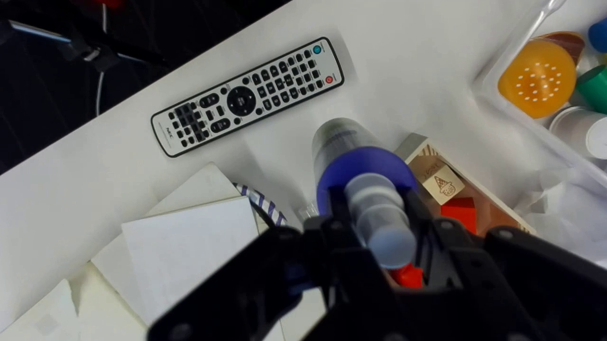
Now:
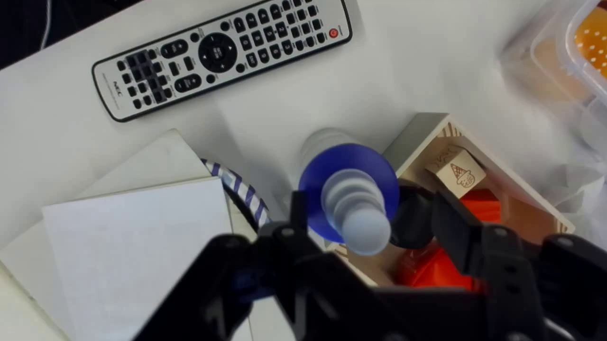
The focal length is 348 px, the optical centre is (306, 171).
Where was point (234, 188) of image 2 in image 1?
[259, 204]
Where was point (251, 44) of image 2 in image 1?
[266, 93]
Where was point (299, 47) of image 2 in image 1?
[303, 92]
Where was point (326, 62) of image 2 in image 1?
[326, 101]
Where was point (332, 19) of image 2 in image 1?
[327, 69]
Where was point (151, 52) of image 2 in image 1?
[193, 104]
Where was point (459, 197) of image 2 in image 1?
[441, 203]
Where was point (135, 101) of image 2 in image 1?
[183, 141]
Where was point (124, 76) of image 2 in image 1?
[174, 123]
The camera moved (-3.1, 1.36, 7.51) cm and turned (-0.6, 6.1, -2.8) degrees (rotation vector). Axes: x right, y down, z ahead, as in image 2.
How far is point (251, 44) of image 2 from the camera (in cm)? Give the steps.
Match in image 1: (266, 93)
Lens distortion: small
Corrected for the turn = (266, 93) rotated by (0.6, -6.1, 2.8) degrees = (232, 85)
Shift in y = 85 − 44 = 41 px
Pixels from centre = 85 − 171 = -86 px
Depth = (focal length × move down − pixels from centre × move ahead) ÷ shift = (348 × 1.36 − (-86) × 7.51) ÷ 41 = (473.28 − (-645.86)) ÷ 41 = 1119.14 ÷ 41 = 27.3 cm
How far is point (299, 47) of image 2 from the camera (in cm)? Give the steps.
Match in image 1: (303, 92)
Lens distortion: small
Corrected for the turn = (303, 92) rotated by (0.6, -6.1, 2.8) degrees = (270, 87)
Shift in y = 87 − 47 = 40 px
Pixels from centre = 87 − 171 = -84 px
Depth = (focal length × move down − pixels from centre × move ahead) ÷ shift = (348 × 1.36 − (-84) × 7.51) ÷ 40 = (473.28 − (-630.84)) ÷ 40 = 1104.12 ÷ 40 = 27.6 cm
